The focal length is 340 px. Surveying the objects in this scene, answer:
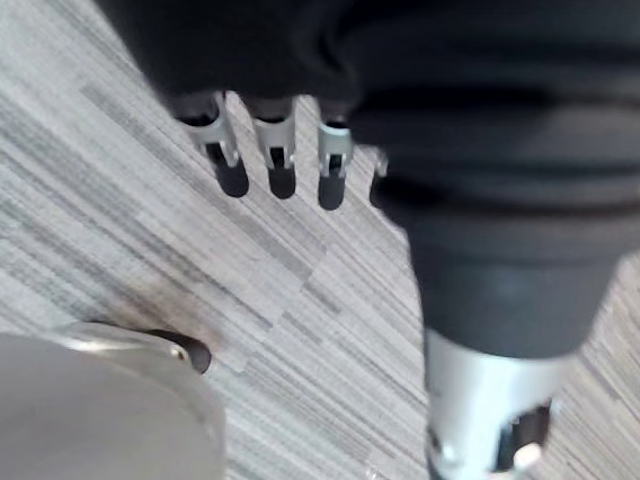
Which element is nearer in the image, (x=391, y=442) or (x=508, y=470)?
(x=508, y=470)

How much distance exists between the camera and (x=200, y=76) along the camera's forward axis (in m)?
0.076

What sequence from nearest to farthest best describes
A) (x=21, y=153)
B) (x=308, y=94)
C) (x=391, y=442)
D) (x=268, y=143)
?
(x=308, y=94), (x=268, y=143), (x=21, y=153), (x=391, y=442)

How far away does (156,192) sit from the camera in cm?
52.8

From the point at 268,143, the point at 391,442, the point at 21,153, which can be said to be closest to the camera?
the point at 268,143

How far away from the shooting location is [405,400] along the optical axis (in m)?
0.674

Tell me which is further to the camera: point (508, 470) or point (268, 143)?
point (268, 143)

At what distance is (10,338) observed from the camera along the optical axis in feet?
0.718

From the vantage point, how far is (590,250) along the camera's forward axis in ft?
0.182

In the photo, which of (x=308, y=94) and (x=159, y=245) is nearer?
(x=308, y=94)

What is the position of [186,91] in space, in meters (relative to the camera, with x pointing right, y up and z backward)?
(-0.032, 0.035, -0.085)

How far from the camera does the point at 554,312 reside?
6.0 centimetres

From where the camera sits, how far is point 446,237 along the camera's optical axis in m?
0.061

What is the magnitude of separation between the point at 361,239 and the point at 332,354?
22.9cm

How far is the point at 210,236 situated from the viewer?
21.74 inches

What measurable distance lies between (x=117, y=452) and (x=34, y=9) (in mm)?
608

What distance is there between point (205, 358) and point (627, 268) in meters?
1.427

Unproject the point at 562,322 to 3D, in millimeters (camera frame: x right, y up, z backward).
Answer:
(46, -16, -62)

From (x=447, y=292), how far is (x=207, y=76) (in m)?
0.067

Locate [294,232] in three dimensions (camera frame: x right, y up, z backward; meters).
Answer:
(-0.046, 0.013, -0.617)

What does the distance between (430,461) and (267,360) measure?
498 millimetres

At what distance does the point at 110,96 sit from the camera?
0.522 m

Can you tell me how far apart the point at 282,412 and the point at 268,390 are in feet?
0.157
